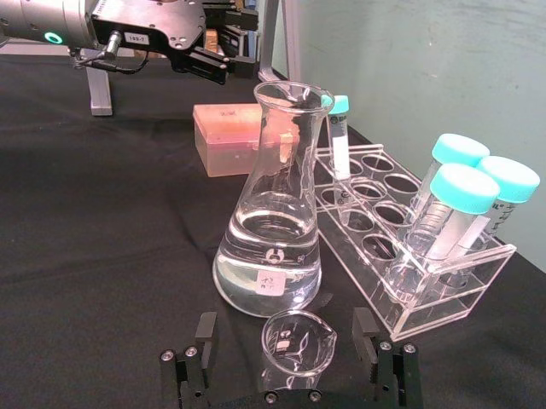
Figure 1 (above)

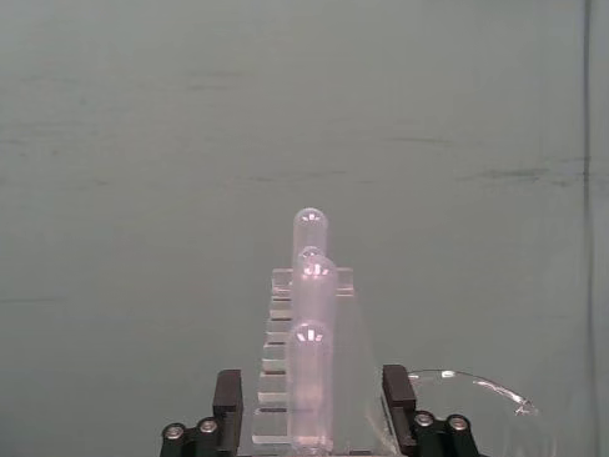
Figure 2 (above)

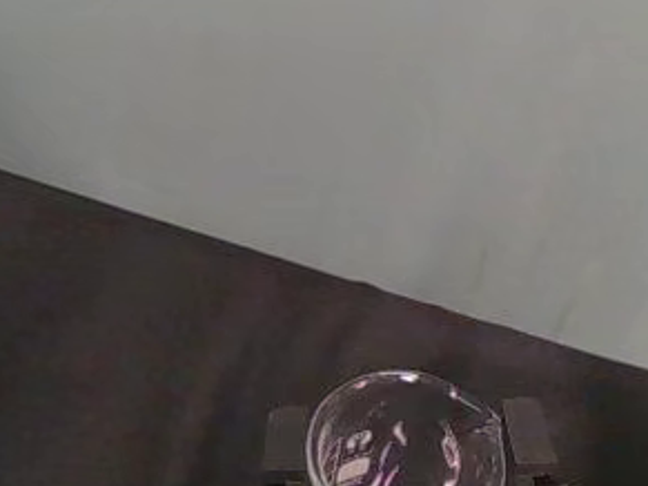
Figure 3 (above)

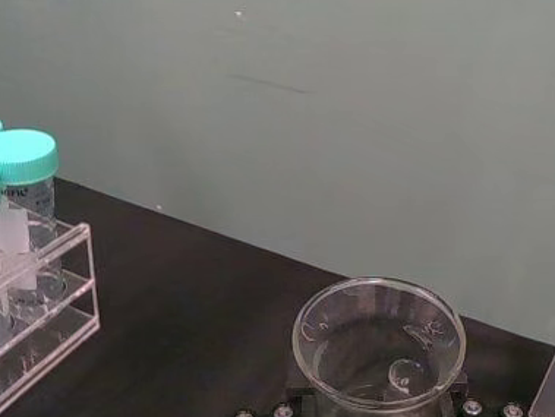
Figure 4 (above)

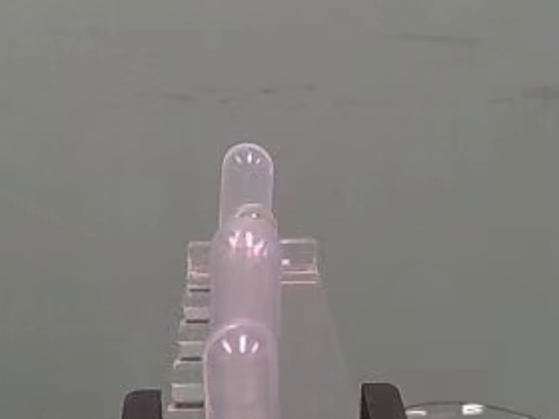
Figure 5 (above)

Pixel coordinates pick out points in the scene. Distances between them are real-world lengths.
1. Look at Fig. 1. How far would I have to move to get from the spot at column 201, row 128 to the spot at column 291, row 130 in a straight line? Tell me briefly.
Approximately 22.2cm.
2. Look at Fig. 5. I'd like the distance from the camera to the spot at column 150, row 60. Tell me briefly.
Estimated at 67.2cm.
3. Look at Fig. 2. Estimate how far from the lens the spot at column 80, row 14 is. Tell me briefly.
Maybe 61.0cm.
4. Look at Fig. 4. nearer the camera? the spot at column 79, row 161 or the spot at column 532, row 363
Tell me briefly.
The spot at column 532, row 363 is in front.
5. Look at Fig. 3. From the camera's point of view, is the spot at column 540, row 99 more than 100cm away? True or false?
False.
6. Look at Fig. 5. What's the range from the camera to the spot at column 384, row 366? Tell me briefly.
Somewhere near 80.9cm.
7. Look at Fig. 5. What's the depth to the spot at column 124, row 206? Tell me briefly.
72.0cm or so.
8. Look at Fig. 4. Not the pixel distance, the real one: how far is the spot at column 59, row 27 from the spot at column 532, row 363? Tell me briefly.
Around 83.1cm, point to point.
